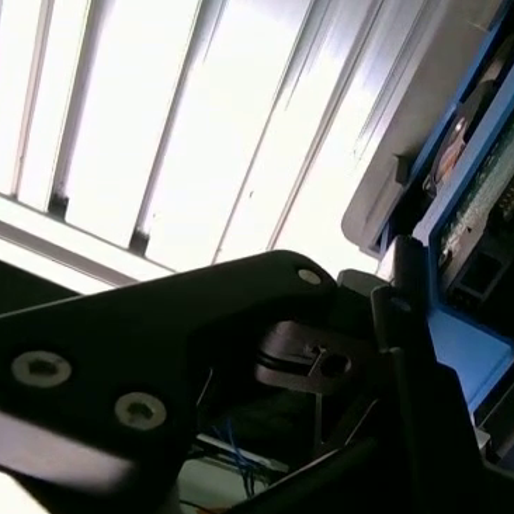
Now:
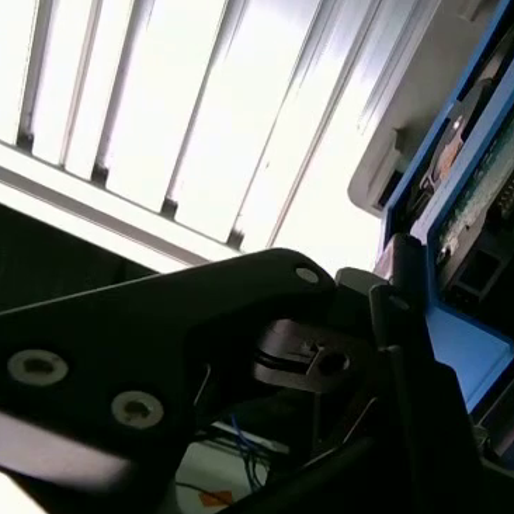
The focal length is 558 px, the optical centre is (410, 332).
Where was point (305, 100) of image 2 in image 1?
[293, 120]
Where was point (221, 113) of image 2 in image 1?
[195, 135]
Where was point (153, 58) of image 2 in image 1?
[115, 72]
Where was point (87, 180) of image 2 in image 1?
[44, 212]
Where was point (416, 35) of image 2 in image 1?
[422, 45]
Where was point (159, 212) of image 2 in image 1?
[127, 248]
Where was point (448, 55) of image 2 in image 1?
[460, 69]
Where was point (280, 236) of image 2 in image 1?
hidden
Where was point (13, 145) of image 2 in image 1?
out of view
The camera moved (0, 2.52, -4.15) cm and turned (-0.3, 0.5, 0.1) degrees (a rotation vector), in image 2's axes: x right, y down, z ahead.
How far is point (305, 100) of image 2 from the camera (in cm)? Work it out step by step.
In image 1: (293, 120)
Lens distortion: small
Without the rotation = (293, 120) rotated by (0.3, -0.5, -0.1) degrees = (287, 116)
Shift in x = 287 - 305 = -18 px
Pixels from centre = 287 - 410 = -123 px
Depth = (focal length * move right - pixels from centre * move ahead) / shift = (558 * 0 - (-123) * (-4.15)) / (-18) = (0 - 510.45) / (-18) = -510.45 / (-18) = 28.4 cm
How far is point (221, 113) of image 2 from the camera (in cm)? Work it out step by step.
In image 1: (195, 135)
Lens distortion: small
Without the rotation = (195, 135) rotated by (0.3, -0.5, -0.1) degrees = (189, 131)
Shift in x = 189 - 221 = -32 px
Pixels from centre = 189 - 410 = -221 px
Depth = (focal length * move right - pixels from centre * move ahead) / shift = (558 * 0 - (-221) * (-4.15)) / (-32) = (0 - 917.15) / (-32) = -917.15 / (-32) = 28.7 cm
